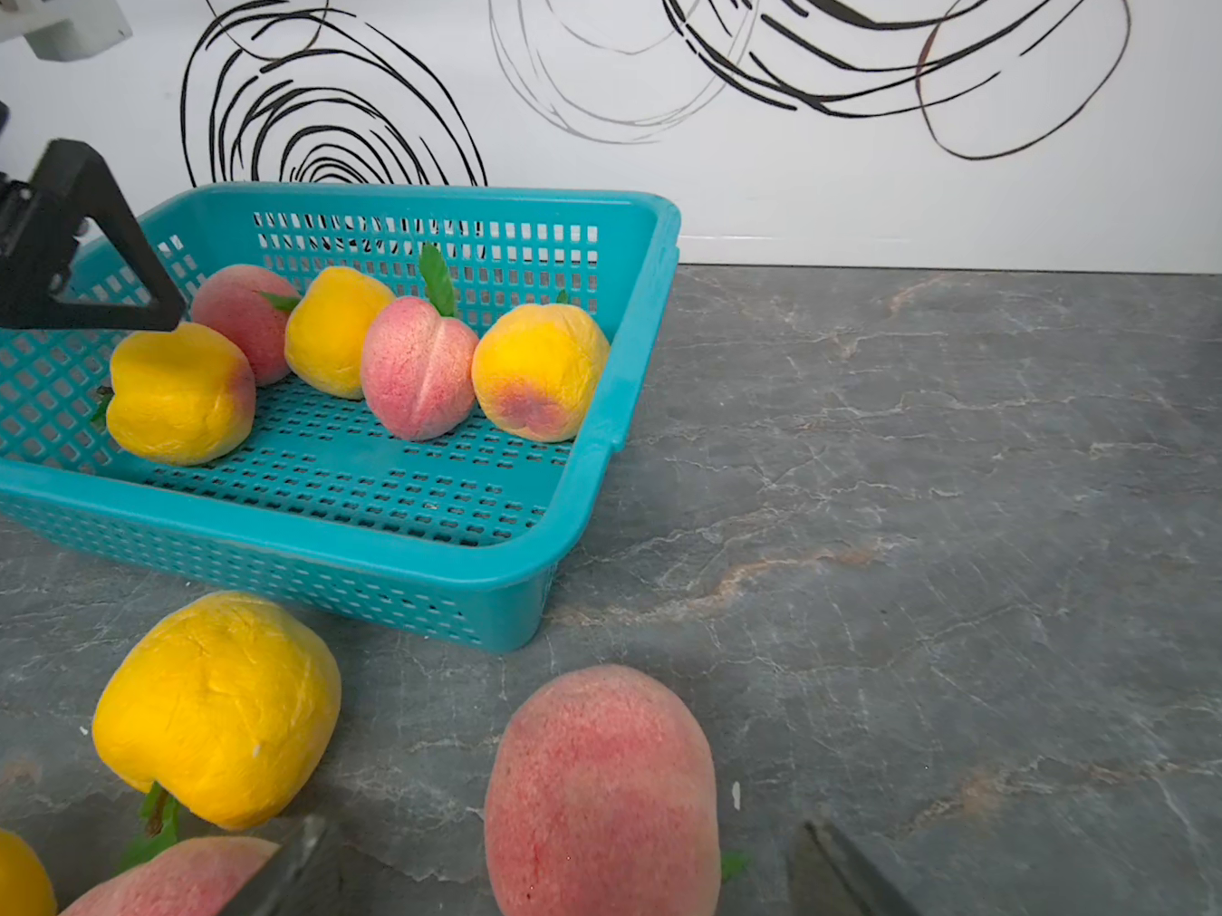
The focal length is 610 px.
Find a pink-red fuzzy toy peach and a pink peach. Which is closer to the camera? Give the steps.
Pink-red fuzzy toy peach: at (605, 864), depth ≈ 15.8 cm
Pink peach: at (231, 306), depth ≈ 38.4 cm
Compare the depths: 15.8 < 38.4
Answer: pink-red fuzzy toy peach
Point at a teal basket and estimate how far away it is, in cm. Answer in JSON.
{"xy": [454, 551], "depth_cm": 18.1}
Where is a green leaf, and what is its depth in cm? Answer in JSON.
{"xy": [436, 272], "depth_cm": 34.3}
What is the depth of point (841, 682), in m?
0.250
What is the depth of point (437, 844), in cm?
22.2
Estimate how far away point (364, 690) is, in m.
0.268
